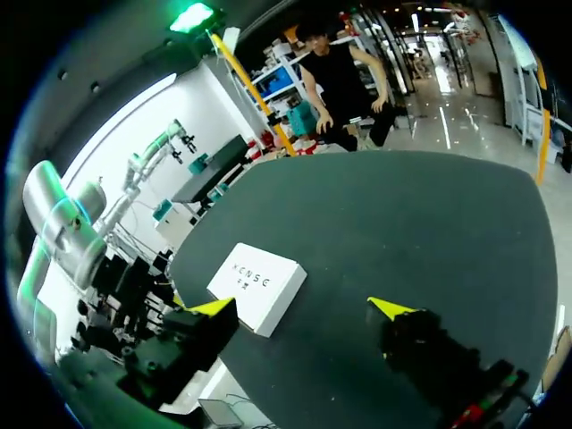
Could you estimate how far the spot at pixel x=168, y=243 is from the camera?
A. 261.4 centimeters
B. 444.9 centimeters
A
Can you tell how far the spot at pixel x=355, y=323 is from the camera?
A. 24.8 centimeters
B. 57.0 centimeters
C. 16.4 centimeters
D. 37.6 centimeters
A
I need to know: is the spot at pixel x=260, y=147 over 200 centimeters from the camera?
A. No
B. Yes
B
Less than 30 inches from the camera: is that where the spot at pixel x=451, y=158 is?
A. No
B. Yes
B
